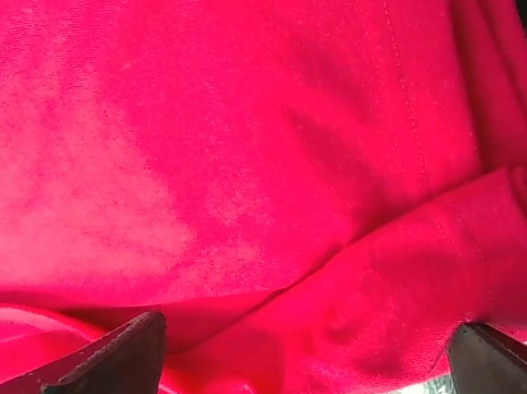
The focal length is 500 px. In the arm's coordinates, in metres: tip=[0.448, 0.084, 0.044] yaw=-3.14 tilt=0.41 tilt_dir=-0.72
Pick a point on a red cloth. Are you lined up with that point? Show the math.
Red cloth: at (295, 152)
Going straight down, the gripper lands at: (317, 295)
Error right in the picture ≈ -0.011 m
Error up in the picture ≈ 0.043 m
Picture right, in the arm's axes = (cos(yaw), sin(yaw)) = (cos(-3.14), sin(-3.14)) = (-1.000, -0.002)
Picture up, in the arm's axes = (-sin(yaw), cos(yaw)) = (0.002, -1.000)
Move = error right × picture right + error up × picture up = -0.011 × (-1.000, -0.002) + 0.043 × (0.002, -1.000) = (0.011, -0.043) m
Target = tip + move = (0.448, 0.084) + (0.011, -0.043) = (0.459, 0.041) m
Length of the move = √(0.011² + (-0.043)²) = 0.044 m
Lined up (within 0.02 m)? 0.044 ≥ 0.02, so no
